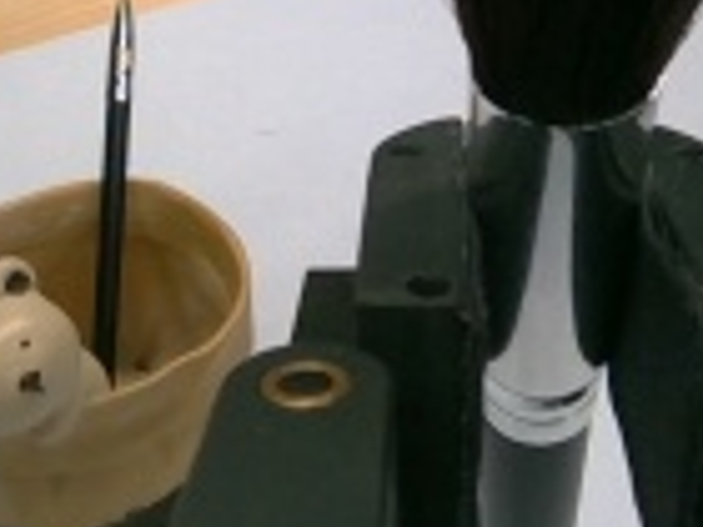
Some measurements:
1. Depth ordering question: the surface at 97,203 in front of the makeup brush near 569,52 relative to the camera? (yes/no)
no
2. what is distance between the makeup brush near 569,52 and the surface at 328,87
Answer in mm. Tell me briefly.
About 367 mm, straight-line.
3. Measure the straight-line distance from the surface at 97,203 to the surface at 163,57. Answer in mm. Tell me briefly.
Straight line: 176 mm.
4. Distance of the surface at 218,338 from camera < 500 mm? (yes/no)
yes
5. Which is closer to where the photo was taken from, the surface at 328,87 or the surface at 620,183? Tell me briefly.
The closer one is the surface at 620,183.
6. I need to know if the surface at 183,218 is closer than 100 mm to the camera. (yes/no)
no
